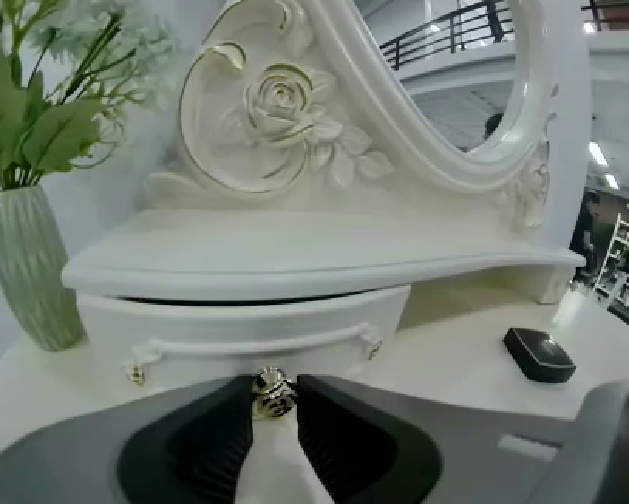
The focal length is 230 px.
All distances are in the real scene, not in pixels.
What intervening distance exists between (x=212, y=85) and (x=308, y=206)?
143 millimetres

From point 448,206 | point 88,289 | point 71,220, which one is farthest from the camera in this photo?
point 448,206

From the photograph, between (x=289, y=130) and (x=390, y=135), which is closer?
(x=289, y=130)

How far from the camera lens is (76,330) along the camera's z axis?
0.413 feet

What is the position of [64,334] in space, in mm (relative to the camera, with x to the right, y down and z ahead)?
(-196, 65, 114)

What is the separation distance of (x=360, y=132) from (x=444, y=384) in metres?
0.245

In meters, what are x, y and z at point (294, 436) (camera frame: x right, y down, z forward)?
(-0.009, 0.117, 0.123)

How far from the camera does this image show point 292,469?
0.315 ft

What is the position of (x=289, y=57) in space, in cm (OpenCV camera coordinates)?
(-1.6, -17.5, 17.7)

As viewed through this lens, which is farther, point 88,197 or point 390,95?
point 390,95

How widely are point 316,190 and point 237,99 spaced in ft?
0.371

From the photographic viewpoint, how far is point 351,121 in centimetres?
22.3

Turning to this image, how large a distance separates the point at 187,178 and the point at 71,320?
0.157 metres

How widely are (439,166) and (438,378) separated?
0.231m

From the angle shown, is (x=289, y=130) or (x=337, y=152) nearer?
(x=289, y=130)

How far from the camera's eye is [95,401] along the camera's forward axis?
0.311 ft

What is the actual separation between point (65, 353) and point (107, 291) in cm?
13.1

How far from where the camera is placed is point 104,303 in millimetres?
79

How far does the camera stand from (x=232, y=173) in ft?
0.639

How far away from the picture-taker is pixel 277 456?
10.2 centimetres

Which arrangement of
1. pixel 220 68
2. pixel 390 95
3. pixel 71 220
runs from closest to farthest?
pixel 71 220
pixel 220 68
pixel 390 95

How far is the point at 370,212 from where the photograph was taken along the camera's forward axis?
0.879ft

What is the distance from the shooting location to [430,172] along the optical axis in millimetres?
266
